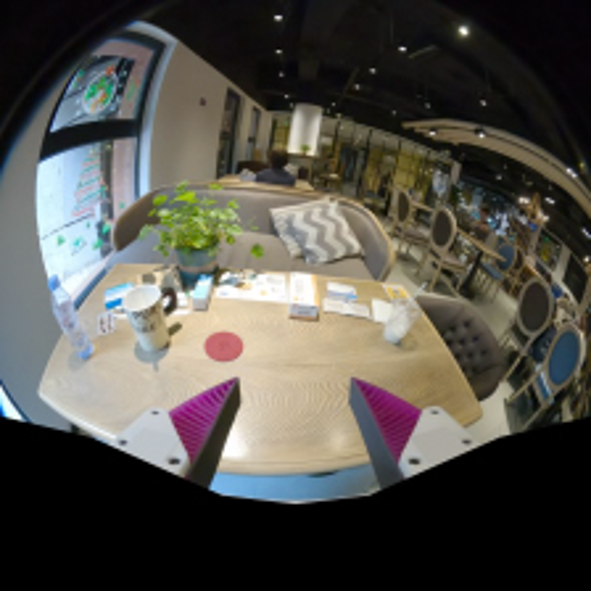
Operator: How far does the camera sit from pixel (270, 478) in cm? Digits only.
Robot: 29
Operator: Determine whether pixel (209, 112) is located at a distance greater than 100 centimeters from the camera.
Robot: yep
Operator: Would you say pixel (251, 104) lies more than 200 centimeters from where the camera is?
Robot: yep
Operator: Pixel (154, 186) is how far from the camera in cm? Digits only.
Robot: 154
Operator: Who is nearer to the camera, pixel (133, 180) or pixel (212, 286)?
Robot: pixel (212, 286)
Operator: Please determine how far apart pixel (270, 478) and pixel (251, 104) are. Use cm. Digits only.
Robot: 566
